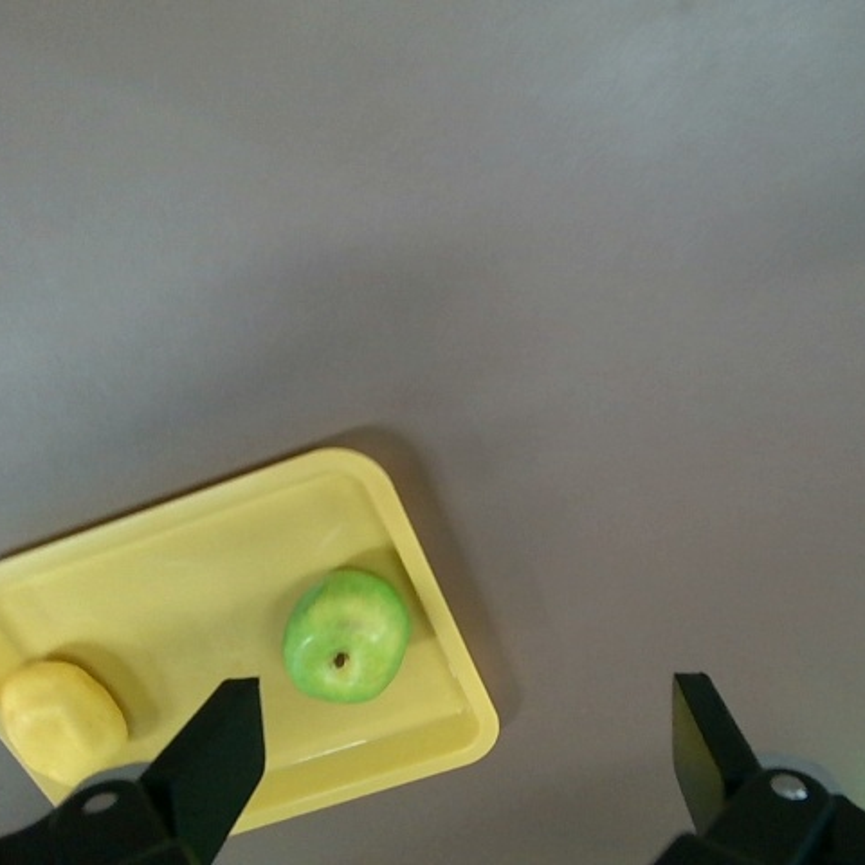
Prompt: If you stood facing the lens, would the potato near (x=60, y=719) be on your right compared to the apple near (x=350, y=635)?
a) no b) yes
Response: b)

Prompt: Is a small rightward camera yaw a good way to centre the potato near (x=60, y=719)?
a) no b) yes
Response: a)

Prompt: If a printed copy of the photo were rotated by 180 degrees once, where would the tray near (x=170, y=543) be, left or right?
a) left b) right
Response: b)

